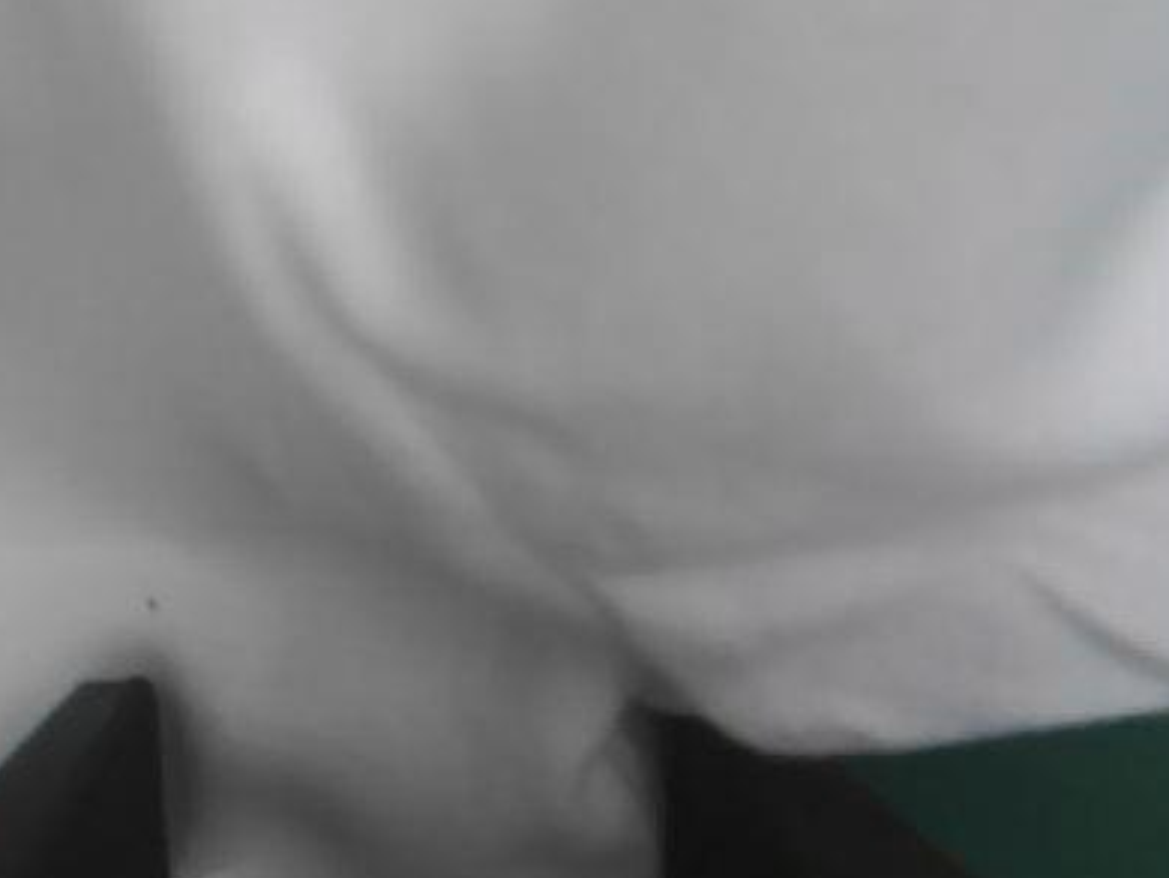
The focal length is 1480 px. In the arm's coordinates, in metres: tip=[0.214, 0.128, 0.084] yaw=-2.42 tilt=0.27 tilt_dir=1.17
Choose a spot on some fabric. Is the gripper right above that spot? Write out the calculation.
Fabric: at (412, 256)
Going straight down, the gripper lands at: (414, 760)
Offset right in the picture ≈ -0.003 m
Offset up in the picture ≈ 0.044 m
Picture right, in the arm's axes = (cos(yaw), sin(yaw)) = (cos(-2.42), sin(-2.42)) = (-0.751, -0.661)
Picture up, in the arm's axes = (-sin(yaw), cos(yaw)) = (0.661, -0.751)
Move = offset right · picture right + offset up · picture up = -0.003 · (-0.751, -0.661) + 0.044 · (0.661, -0.751) = (0.031, -0.031) m
New position = tip + move = (0.214, 0.128) + (0.031, -0.031) = (0.245, 0.097) m
Length of the move = √(0.031² + (-0.031)²) = 0.044 m
Lined up (within 0.02 m)? 0.044 ≥ 0.02, so no
